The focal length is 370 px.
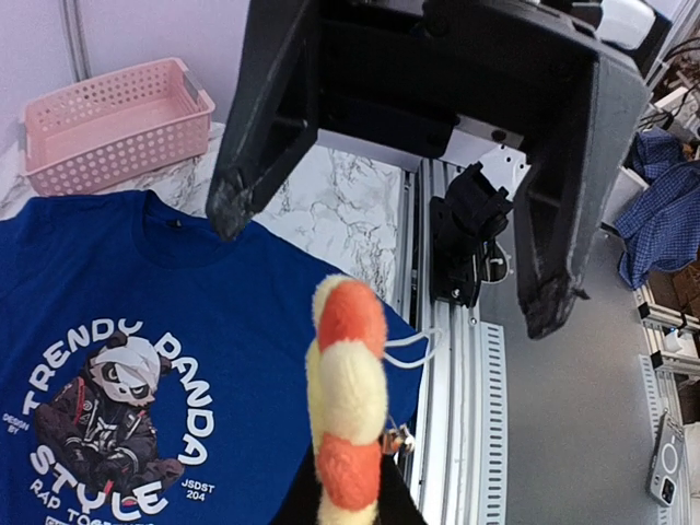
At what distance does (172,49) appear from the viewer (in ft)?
1.843

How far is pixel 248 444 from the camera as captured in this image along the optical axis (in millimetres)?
328

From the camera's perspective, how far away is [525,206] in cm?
11.2

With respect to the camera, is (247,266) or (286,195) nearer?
(247,266)

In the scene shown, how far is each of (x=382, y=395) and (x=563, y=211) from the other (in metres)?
0.061

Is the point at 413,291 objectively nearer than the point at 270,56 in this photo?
No

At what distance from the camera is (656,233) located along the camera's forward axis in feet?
1.880

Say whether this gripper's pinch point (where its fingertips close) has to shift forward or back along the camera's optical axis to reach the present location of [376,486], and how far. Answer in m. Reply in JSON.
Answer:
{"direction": "back", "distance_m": 0.033}

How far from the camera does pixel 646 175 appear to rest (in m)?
0.574

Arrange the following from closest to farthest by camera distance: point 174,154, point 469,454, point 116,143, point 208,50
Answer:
point 469,454 < point 116,143 < point 174,154 < point 208,50

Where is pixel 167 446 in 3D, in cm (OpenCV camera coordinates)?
(-17.5, 18.6, 30.5)

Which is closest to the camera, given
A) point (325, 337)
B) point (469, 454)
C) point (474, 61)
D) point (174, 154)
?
point (325, 337)

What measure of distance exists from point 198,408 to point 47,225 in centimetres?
32.6

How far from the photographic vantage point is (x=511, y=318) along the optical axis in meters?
0.511

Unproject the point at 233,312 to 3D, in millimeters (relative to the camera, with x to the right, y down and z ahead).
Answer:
(-127, 62, 403)

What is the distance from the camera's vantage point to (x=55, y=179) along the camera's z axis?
38.5 centimetres

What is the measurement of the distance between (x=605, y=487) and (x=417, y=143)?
22.24 inches

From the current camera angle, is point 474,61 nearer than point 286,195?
Yes

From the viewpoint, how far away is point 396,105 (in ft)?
0.415

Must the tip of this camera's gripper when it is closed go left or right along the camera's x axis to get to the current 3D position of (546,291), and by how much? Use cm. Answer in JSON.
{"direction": "right", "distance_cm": 4.6}

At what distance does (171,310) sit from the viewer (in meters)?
0.386

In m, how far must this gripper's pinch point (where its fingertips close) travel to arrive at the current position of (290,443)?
0.285

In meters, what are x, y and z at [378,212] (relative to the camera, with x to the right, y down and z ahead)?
(0.048, -0.065, 0.550)

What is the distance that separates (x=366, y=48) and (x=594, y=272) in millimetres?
713

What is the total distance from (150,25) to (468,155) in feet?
2.136

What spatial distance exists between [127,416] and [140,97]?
0.539m

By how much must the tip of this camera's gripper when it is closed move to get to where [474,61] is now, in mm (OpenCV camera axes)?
(39, -113, 7)
